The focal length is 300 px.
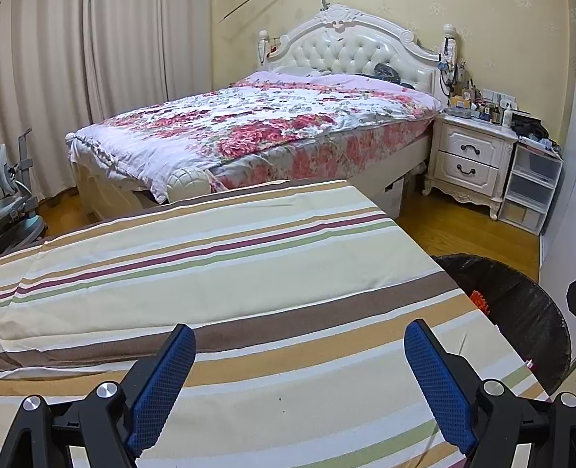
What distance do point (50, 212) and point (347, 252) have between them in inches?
109.26

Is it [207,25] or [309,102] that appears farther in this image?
[207,25]

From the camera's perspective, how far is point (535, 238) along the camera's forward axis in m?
1.38

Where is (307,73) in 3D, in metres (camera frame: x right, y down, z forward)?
(0.146, -1.337, 2.229)

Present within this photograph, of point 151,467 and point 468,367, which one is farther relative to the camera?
point 151,467

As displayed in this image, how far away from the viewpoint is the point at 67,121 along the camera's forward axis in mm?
1972

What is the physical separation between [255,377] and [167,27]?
3.24m

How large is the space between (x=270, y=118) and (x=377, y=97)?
77.7 centimetres

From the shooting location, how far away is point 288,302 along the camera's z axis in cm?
27.2

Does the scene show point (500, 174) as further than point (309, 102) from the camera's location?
Yes

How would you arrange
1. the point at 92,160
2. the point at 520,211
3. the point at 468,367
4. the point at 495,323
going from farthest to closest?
the point at 520,211 → the point at 92,160 → the point at 495,323 → the point at 468,367

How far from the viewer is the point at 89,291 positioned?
29.4cm

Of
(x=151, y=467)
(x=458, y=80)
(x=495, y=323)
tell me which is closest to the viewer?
(x=151, y=467)

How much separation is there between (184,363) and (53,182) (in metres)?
2.93

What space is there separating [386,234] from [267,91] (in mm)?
1818

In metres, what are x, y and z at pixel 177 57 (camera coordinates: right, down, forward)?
(-1.141, -1.805, 2.529)

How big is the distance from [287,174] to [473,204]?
1517 mm

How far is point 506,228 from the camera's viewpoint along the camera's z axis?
1.48 metres

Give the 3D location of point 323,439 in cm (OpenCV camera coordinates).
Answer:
(2.2, 13.6, 16.4)

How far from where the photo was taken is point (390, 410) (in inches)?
6.94

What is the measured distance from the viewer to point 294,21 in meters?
2.31

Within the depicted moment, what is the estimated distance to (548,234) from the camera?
1.24 meters

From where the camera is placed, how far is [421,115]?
134.5 cm
